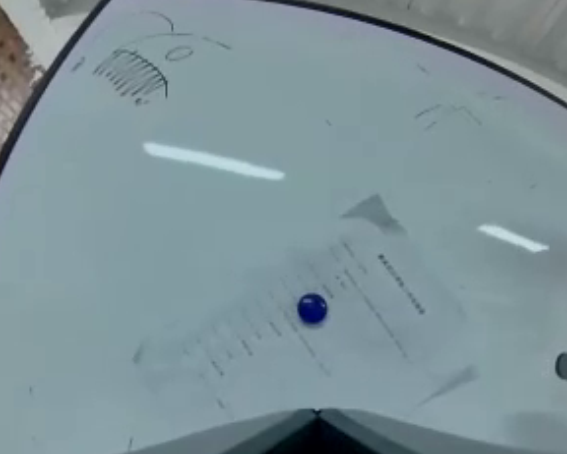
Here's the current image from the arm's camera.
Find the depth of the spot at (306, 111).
~34.7 centimetres
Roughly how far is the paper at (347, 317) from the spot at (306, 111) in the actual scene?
~24.2 centimetres
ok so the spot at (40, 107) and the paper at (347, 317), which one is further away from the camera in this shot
the spot at (40, 107)
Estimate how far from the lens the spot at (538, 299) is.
~30.5 centimetres
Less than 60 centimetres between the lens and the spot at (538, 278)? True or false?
true
